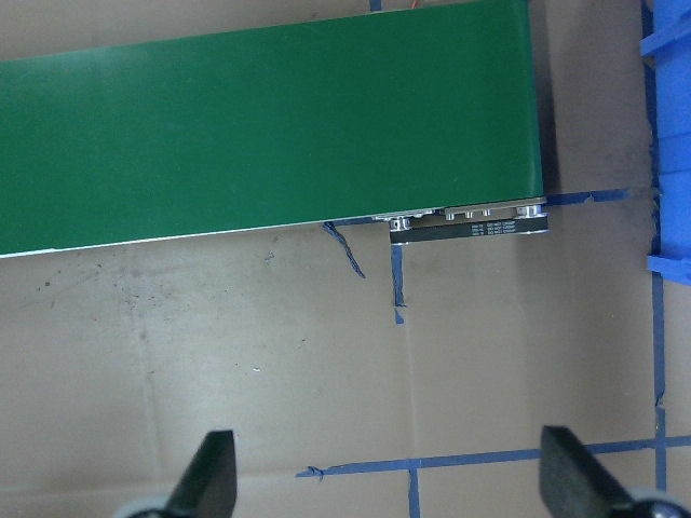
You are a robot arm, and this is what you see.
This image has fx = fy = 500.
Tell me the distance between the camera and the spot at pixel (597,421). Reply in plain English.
Roughly 48 centimeters from the viewpoint.

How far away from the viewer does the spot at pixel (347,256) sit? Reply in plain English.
46 centimeters, roughly.

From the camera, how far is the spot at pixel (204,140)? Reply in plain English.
39 centimeters.

